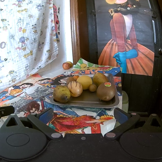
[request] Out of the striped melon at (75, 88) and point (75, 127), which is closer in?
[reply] Point (75, 127)
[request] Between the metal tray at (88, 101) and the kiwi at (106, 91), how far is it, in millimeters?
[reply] 62 millimeters
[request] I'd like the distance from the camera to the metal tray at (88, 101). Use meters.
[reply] 0.276 meters
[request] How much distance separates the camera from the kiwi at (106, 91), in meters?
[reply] 0.247 meters
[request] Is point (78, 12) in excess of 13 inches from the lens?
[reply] Yes
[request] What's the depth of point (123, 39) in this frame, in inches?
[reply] 30.6 inches
